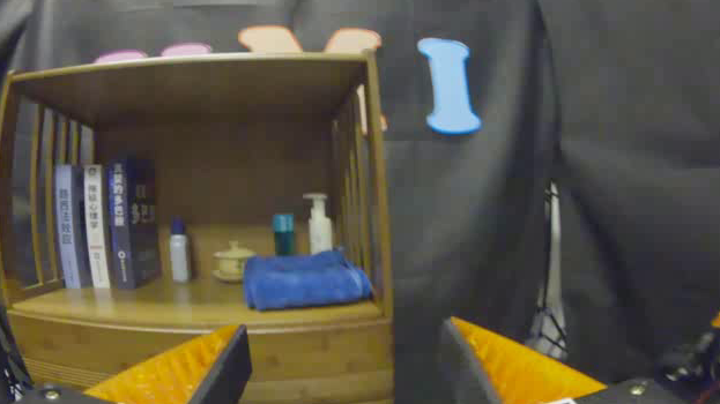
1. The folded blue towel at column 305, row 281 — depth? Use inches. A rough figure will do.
Around 20 inches.
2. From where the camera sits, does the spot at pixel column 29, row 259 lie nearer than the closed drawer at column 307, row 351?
No.
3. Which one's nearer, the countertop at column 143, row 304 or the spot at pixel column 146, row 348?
The spot at pixel column 146, row 348.
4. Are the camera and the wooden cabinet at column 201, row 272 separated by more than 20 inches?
Yes.
